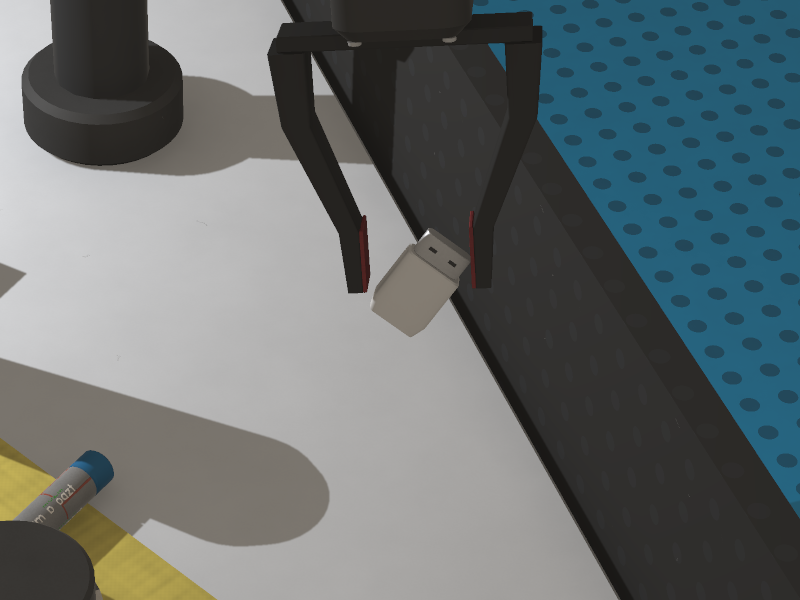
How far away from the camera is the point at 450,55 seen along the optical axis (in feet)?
4.299

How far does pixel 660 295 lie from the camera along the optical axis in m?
2.675

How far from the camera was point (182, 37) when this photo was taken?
1535 mm

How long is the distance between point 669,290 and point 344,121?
1249 mm

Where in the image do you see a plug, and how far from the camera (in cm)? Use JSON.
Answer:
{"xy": [419, 283], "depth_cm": 97.0}

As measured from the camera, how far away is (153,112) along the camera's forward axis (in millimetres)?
1422

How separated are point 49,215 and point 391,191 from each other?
0.195 meters

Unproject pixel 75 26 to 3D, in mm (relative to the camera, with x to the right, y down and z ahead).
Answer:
(-176, -148, 1396)

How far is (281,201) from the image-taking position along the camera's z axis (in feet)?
4.644

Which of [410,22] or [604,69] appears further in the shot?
[604,69]

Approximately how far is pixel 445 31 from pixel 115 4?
19.94 inches

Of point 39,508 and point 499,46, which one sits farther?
point 499,46

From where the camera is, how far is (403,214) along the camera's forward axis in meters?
1.442

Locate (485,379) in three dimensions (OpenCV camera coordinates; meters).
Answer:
(0.043, 0.040, 1.308)

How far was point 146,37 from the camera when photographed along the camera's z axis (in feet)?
4.678

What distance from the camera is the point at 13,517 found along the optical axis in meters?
1.217

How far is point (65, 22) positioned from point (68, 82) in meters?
0.040

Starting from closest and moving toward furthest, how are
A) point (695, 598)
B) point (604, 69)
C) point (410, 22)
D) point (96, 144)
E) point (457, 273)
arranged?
1. point (410, 22)
2. point (457, 273)
3. point (695, 598)
4. point (96, 144)
5. point (604, 69)
